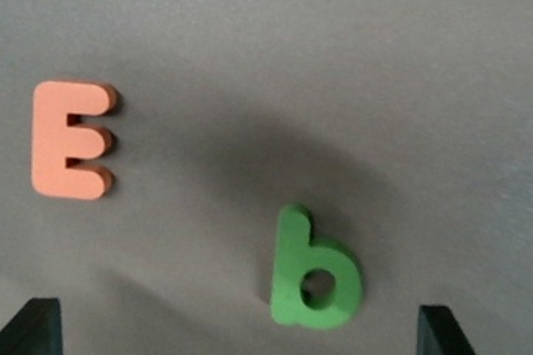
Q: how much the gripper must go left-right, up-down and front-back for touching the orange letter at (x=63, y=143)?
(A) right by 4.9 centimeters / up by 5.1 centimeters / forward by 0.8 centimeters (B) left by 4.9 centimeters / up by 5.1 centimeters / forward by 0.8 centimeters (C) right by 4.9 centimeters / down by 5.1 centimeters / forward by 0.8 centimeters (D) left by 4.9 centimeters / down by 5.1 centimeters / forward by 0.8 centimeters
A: B
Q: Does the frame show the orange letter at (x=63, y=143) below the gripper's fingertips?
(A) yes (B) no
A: B
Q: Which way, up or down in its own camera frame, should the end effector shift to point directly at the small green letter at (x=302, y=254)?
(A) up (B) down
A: A
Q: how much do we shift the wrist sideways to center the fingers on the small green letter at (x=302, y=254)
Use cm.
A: right by 1.7 centimeters
